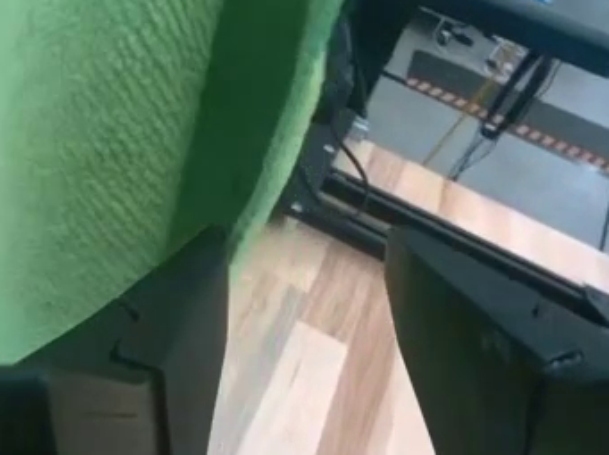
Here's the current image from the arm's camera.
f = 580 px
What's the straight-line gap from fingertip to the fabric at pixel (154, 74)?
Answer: Approx. 4.4 centimeters.
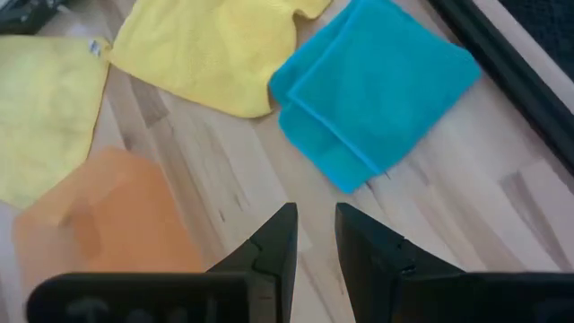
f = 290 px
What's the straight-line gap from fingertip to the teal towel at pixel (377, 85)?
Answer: Approx. 21.0 centimeters.
